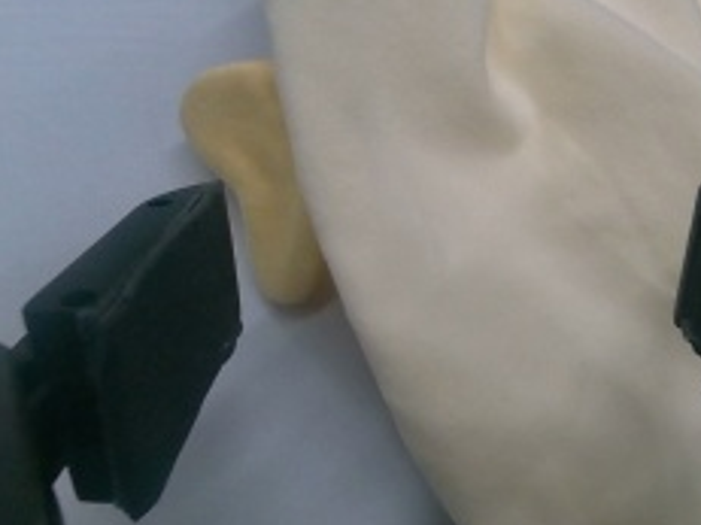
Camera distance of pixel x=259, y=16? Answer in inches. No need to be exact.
That's 6 inches.
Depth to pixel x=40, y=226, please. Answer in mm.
I'd say 135 millimeters.
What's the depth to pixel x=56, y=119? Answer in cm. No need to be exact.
Its depth is about 15 centimeters.
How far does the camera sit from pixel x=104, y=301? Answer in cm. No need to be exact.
Roughly 7 centimeters.
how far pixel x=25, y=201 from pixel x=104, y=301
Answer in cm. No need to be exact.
Somewhere around 7 centimeters.
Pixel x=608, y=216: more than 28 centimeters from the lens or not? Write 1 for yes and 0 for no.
0
